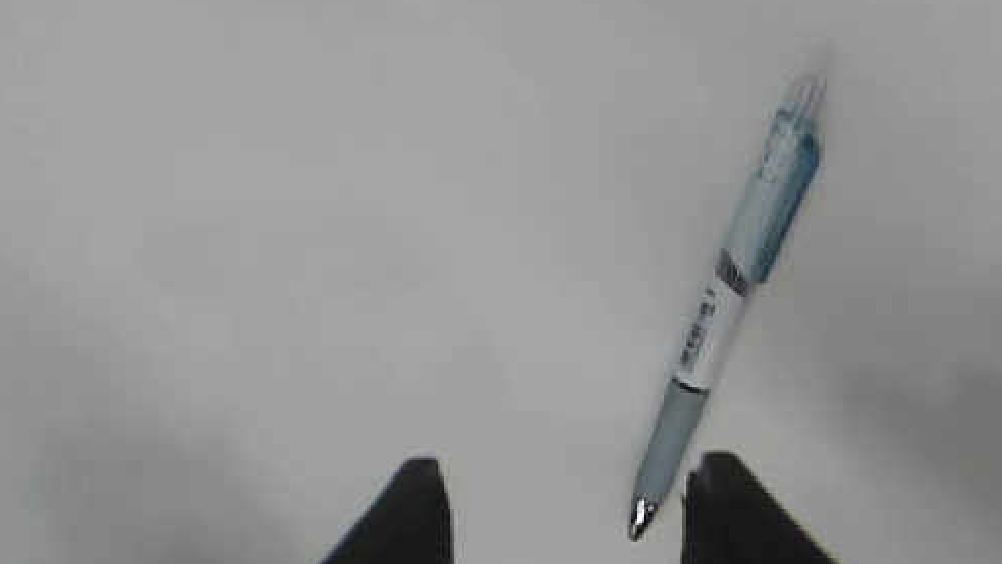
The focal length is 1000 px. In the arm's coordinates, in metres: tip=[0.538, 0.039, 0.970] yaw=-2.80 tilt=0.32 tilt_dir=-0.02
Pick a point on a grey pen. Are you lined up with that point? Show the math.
Grey pen: at (791, 155)
Spot straight below the gripper: (733, 177)
Error right in the picture ≈ 0.016 m
Error up in the picture ≈ 0.008 m
Picture right, in the arm's axes = (cos(yaw), sin(yaw)) = (cos(-2.80), sin(-2.80)) = (-0.942, -0.335)
Picture up, in the arm's axes = (-sin(yaw), cos(yaw)) = (0.335, -0.942)
Move = error right * picture right + error up * picture up = 0.016 * (-0.942, -0.335) + 0.008 * (0.335, -0.942) = (-0.012, -0.013) m
Goal = tip + move = (0.538, 0.039) + (-0.012, -0.013) = (0.526, 0.026) m
Distance to move = sqrt((-0.012)^2 + (-0.013)^2) = 0.018 m
Lined up (within 0.02 m)? 0.018 < 0.02, so yes
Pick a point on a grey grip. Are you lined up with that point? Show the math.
Grey grip: at (681, 406)
Spot straight below the gripper: (733, 177)
Error right in the picture ≈ -0.010 m
Error up in the picture ≈ -0.067 m
Picture right, in the arm's axes = (cos(yaw), sin(yaw)) = (cos(-2.80), sin(-2.80)) = (-0.942, -0.335)
Picture up, in the arm's axes = (-sin(yaw), cos(yaw)) = (0.335, -0.942)
Move = error right * picture right + error up * picture up = -0.010 * (-0.942, -0.335) + (-0.067) * (0.335, -0.942) = (-0.013, 0.066) m
Goal = tip + move = (0.538, 0.039) + (-0.013, 0.066) = (0.525, 0.105) m
Distance to move = sqrt((-0.013)^2 + 0.066^2) = 0.067 m
Lined up (within 0.02 m)? 0.067 >= 0.02, so no
